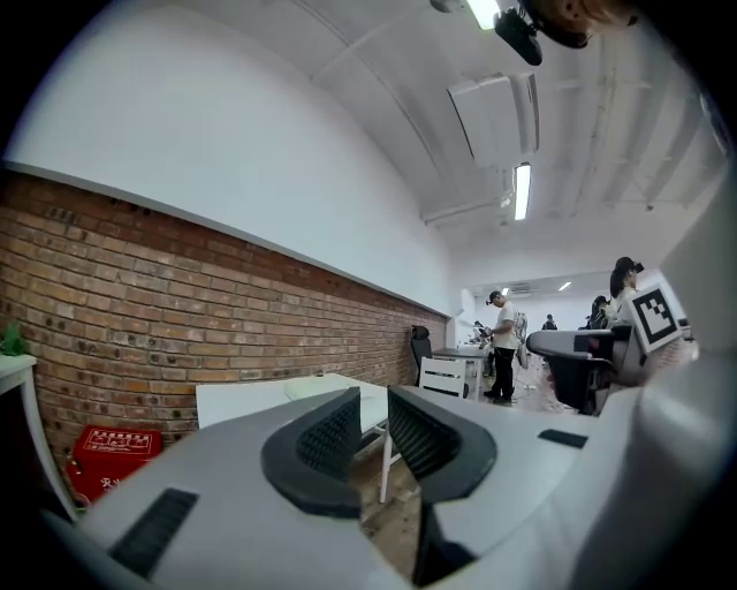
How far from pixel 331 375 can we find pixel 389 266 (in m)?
1.038

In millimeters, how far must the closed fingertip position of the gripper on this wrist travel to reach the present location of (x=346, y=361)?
1204

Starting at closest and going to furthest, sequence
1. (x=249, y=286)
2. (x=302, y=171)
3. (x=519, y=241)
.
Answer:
(x=249, y=286) → (x=302, y=171) → (x=519, y=241)

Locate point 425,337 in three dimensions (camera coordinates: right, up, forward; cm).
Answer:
(66.4, -48.8, 204.6)

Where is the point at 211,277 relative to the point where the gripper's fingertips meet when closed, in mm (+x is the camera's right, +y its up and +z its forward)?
(-722, 144, 504)

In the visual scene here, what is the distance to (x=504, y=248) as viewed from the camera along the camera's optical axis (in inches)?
120.60

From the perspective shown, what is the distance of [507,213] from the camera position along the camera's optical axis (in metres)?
2.294

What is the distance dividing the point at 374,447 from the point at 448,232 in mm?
3706

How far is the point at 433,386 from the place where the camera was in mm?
1240

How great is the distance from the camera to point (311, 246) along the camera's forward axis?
3.013 feet

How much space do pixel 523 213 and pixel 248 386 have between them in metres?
3.700

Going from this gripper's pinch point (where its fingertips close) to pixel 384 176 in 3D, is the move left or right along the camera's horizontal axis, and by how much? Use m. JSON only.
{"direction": "right", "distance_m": 0.132}

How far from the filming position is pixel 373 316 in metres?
1.544

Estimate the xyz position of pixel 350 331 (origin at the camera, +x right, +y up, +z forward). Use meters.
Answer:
(-0.155, -0.258, 1.295)

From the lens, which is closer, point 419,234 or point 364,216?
point 364,216

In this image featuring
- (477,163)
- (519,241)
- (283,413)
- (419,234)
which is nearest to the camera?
(283,413)

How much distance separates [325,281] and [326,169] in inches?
31.01

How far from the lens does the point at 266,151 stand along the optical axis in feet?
2.240

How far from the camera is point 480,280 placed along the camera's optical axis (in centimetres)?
330.6

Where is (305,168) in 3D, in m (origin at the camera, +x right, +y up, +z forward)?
(-0.402, 0.791, 0.890)

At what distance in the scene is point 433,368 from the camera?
1.286m

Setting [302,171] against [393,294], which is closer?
[302,171]

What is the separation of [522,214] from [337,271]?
3.006 meters

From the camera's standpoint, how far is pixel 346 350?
1240 millimetres

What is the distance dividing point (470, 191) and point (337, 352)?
288.8 centimetres

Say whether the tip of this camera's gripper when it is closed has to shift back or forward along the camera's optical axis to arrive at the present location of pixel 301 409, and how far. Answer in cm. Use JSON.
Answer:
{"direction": "back", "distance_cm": 3.3}
